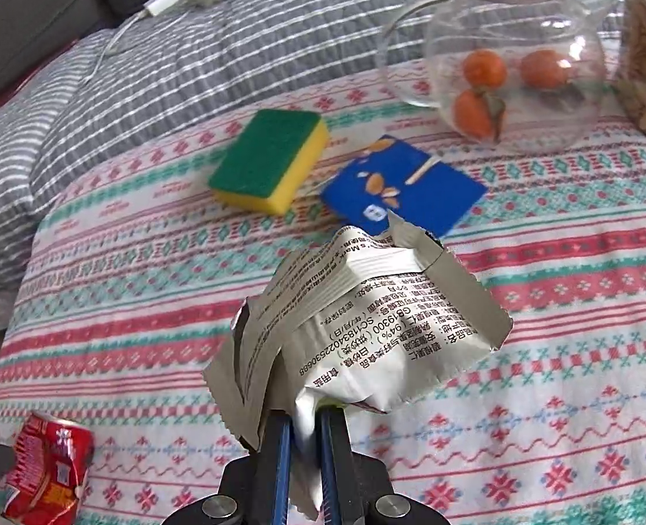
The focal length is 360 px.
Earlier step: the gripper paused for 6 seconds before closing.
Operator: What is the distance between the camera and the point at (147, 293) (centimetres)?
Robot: 29.5
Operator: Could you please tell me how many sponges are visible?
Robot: One sponge
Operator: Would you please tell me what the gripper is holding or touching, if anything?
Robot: The gripper is holding a crumpled silver-grey wrapper with printed text on it.
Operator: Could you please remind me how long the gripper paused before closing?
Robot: The gripper paused for 6 seconds before closing.
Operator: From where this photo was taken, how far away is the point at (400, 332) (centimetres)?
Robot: 10.8
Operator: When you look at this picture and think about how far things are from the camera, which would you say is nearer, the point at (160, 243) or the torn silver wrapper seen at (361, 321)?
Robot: torn silver wrapper seen at (361, 321)
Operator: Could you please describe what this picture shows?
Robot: A gripper holds a crumpled silver-grey wrapper with printed text above a patterned cloth, with a green and yellow sponge, a blue packet, a red packet and a clear jug containing orange items around it.
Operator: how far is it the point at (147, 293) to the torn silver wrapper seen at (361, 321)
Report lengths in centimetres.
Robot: 23.4
